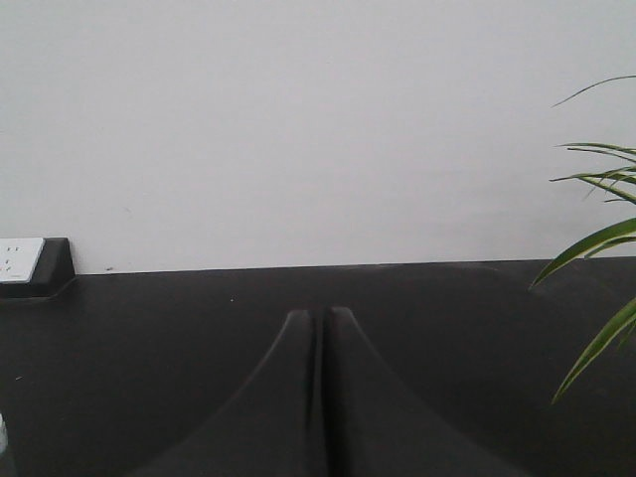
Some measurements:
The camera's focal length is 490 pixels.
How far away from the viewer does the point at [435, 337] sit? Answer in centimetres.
About 65 centimetres
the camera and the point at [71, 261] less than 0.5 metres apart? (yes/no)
No
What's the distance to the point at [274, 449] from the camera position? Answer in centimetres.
About 7 centimetres
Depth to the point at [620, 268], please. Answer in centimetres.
About 88 centimetres
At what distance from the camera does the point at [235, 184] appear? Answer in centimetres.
About 82 centimetres
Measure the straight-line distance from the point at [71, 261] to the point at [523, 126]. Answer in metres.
About 0.79 metres
